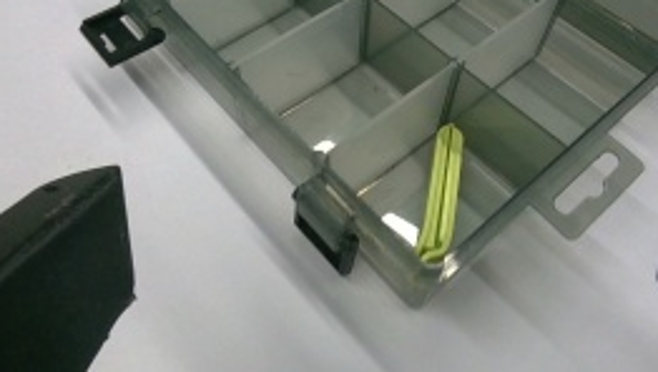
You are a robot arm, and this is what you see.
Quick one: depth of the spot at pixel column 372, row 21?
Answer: ~21.6 centimeters.
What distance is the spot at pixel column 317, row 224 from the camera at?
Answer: ~17.6 centimeters.
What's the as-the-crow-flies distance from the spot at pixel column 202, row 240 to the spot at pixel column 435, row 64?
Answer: ~10.7 centimeters.
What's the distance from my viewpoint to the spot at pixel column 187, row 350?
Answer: ~18.2 centimeters.
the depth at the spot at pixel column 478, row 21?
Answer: ~25.5 centimeters.
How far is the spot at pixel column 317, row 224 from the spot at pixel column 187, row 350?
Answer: ~5.9 centimeters.
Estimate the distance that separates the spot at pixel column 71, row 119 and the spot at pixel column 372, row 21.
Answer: ~13.1 centimeters.
